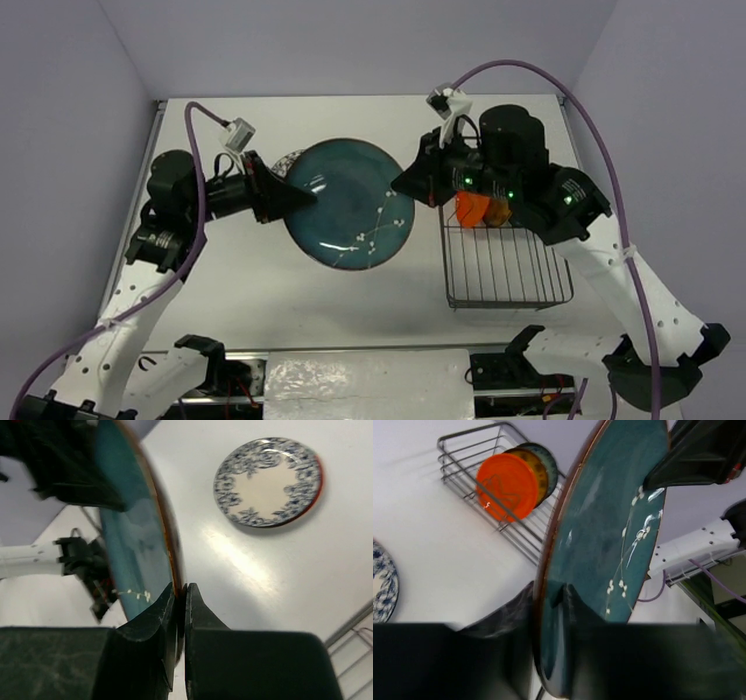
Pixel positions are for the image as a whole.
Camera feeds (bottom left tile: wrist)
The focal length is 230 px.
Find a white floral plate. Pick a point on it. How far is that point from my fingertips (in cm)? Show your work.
Where the fingertips would meet: pixel (182, 587), depth ≈ 14.9 cm
White floral plate: pixel (268, 481), depth ≈ 50.2 cm
Ahead = object depth − fingertip depth = 50.2 − 14.9 = 35.3 cm
Right of the fingertips ≈ 17.5 cm
Down from the fingertips ≈ -18.8 cm
Total distance = √(ahead² + right² + down²) = √(35.3² + 17.5² + (-18.8)²) = 43.7 cm
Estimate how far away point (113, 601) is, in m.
0.596
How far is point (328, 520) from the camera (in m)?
0.456
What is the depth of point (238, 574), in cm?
49.8
